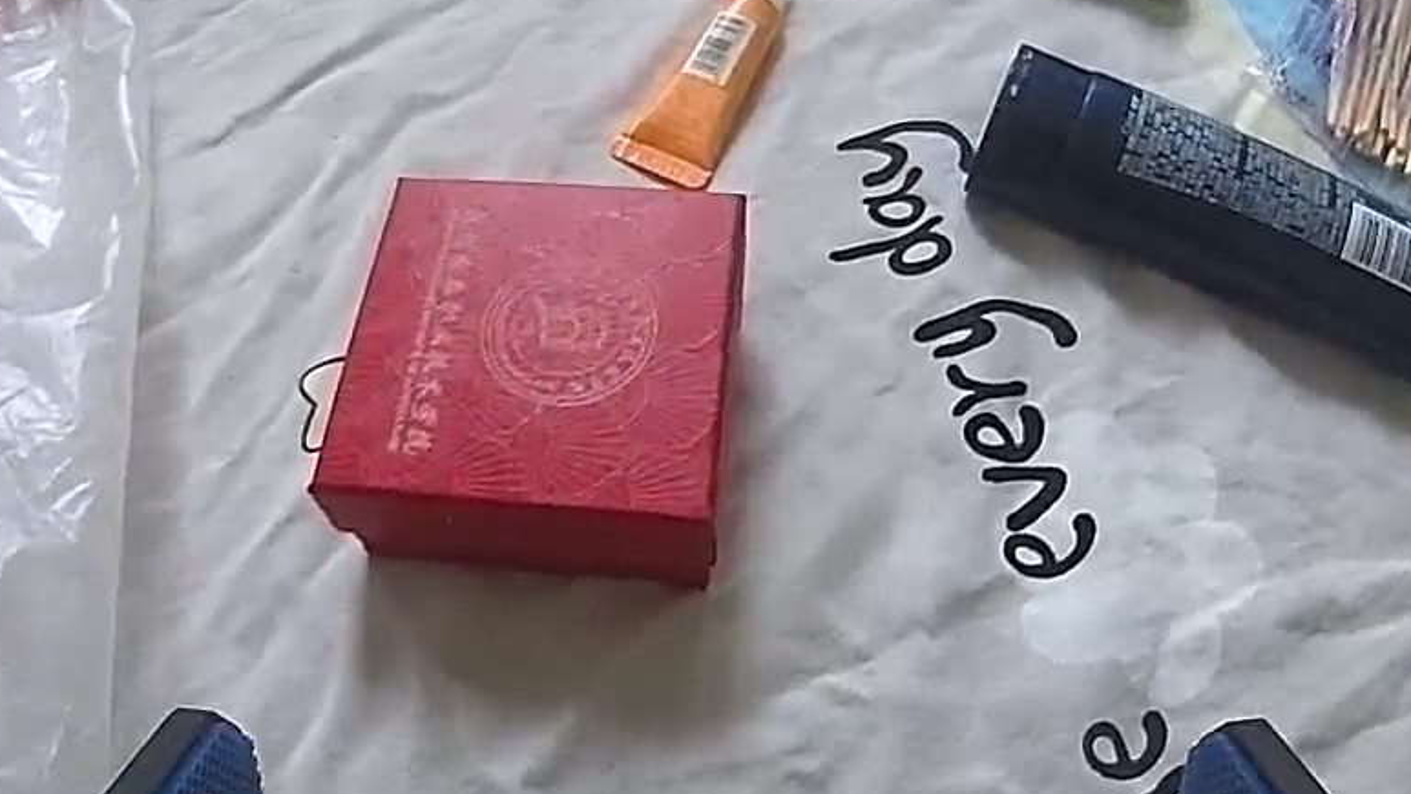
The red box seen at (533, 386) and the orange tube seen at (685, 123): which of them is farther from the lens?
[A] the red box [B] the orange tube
[B] the orange tube
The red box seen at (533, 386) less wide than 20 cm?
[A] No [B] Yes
[B] Yes
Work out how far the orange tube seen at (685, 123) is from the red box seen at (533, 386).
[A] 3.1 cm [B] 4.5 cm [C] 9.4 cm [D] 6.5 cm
[C] 9.4 cm
